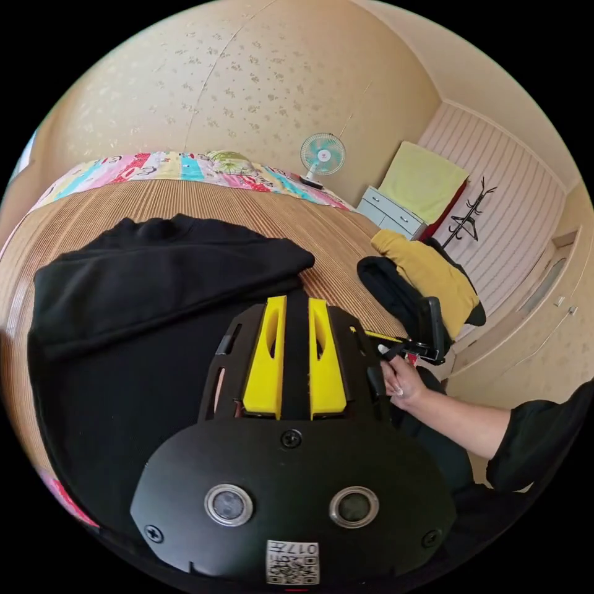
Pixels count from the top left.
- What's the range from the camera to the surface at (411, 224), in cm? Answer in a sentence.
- Measured from the camera, the surface at (411, 224) is 238.1cm away.
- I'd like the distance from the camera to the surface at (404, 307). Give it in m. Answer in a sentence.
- From where the picture was taken, the surface at (404, 307) is about 0.541m away.
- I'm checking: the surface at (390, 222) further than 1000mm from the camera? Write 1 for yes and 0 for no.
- 1
